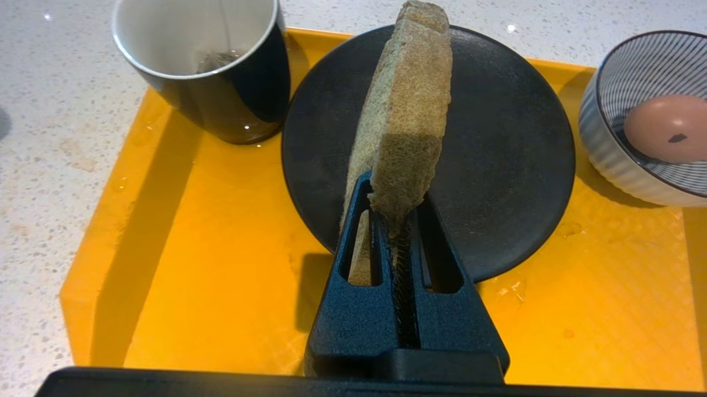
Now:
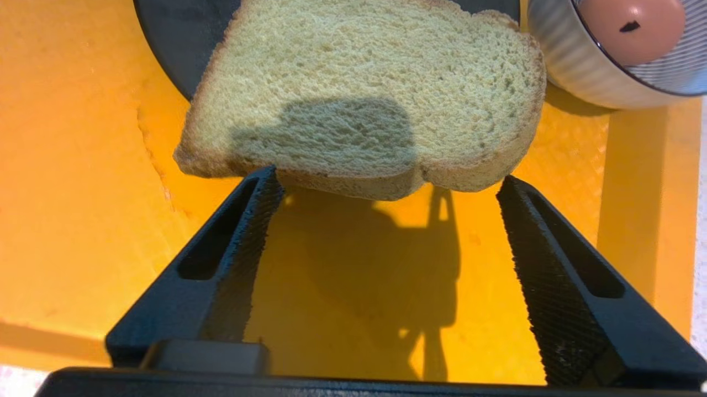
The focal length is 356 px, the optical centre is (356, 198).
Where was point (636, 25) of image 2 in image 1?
[683, 136]
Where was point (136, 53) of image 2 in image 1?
[284, 214]
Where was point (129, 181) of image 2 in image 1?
[288, 310]
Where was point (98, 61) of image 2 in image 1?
[261, 224]
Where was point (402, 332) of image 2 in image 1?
out of view
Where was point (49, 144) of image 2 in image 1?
[235, 288]
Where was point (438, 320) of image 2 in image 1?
out of view
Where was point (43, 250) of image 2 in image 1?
[237, 367]
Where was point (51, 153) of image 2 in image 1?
[237, 294]
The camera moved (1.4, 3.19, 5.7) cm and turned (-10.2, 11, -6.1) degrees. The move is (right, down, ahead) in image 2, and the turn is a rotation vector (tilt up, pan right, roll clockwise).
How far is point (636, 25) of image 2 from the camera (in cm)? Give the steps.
In image 1: (683, 136)
Lens distortion: small
Corrected for the turn = (683, 136) rotated by (10.2, -11, 6.1) degrees = (591, 110)
Shift in y = 110 - 25 = 85 px
Pixels from centre = 110 - 198 = -88 px
Depth = (focal length * move down - pixels from centre * move ahead) / shift = (356 * 3.19 - (-88) * 5.7) / 85 = (1135.64 - (-501.6)) / 85 = 1637.24 / 85 = 19.3 cm
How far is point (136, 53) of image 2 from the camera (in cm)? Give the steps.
In image 1: (284, 214)
Lens distortion: small
Corrected for the turn = (284, 214) rotated by (10.2, -11, 6.1) degrees = (210, 137)
Shift in y = 137 - 53 = 84 px
Pixels from centre = 137 - 198 = -61 px
Depth = (focal length * move down - pixels from centre * move ahead) / shift = (356 * 3.19 - (-61) * 5.7) / 84 = (1135.64 - (-347.7)) / 84 = 1483.34 / 84 = 17.7 cm
